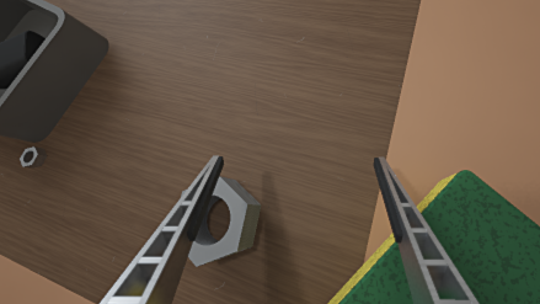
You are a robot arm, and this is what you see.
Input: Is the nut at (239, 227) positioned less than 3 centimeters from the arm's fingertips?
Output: nope
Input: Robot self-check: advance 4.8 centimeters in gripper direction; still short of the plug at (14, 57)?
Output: yep
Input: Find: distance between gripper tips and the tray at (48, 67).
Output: Estimated at 19.0 centimeters.
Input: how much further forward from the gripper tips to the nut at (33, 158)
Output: Still 5.6 centimeters.
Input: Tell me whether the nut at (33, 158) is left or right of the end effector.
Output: Left for the nut at (33, 158).
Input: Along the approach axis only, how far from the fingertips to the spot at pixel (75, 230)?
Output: About 2.1 centimeters, forward only.
